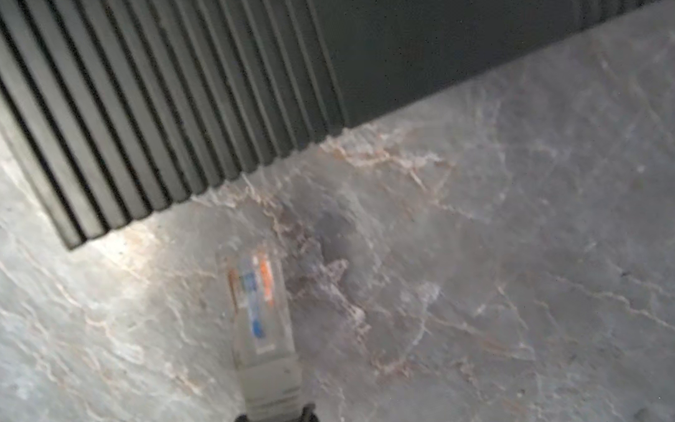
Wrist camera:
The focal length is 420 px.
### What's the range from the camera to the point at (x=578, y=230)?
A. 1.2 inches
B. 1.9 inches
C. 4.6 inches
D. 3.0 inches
C.

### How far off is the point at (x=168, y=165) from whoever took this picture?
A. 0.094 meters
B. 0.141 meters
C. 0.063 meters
C.

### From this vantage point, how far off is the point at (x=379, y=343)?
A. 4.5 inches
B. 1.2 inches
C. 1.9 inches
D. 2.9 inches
A.

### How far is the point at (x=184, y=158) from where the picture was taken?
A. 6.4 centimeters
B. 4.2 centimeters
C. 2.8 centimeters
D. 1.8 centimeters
A.

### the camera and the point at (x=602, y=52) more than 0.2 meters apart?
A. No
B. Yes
A.

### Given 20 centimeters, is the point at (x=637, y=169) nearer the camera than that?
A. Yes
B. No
A.

